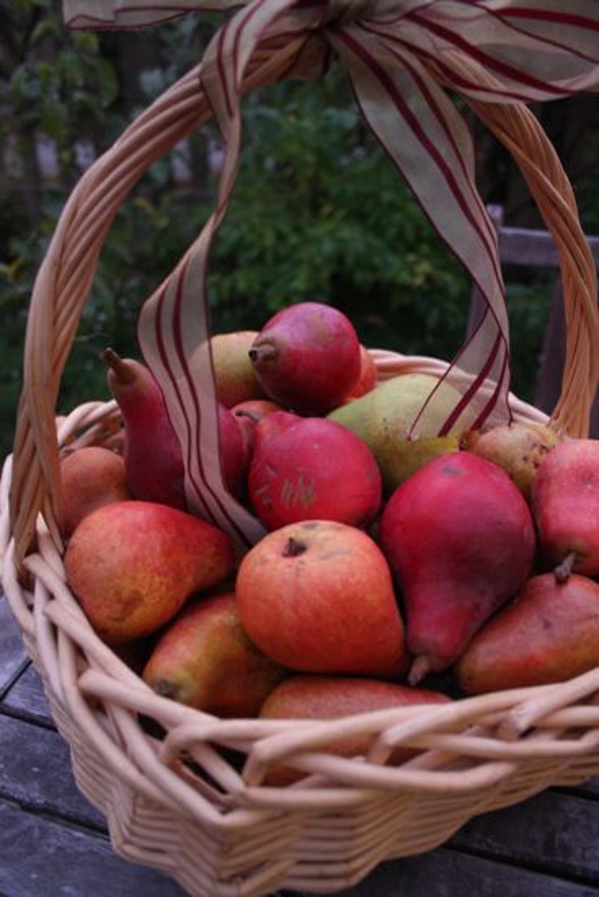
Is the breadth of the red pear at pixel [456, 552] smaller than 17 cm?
yes
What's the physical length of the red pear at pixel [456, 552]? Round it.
10 cm
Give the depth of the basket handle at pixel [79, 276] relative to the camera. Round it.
59 cm
